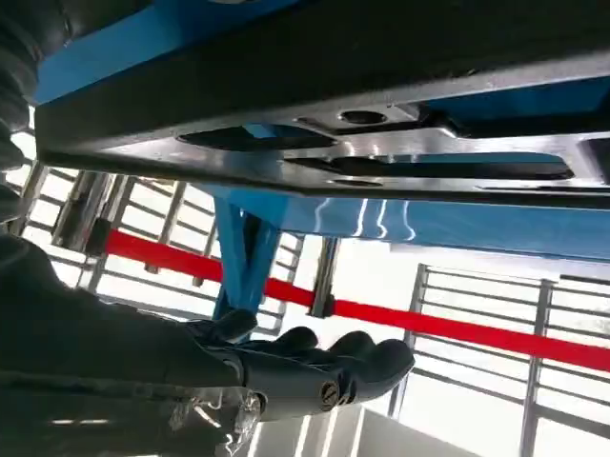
| the point at [243, 236] range from camera | 489 millimetres |
| camera range to the point at [237, 238] | 477 millimetres |
| sensor-to-point at [253, 248] distance | 506 millimetres |
| the point at [242, 228] range from camera | 484 millimetres |
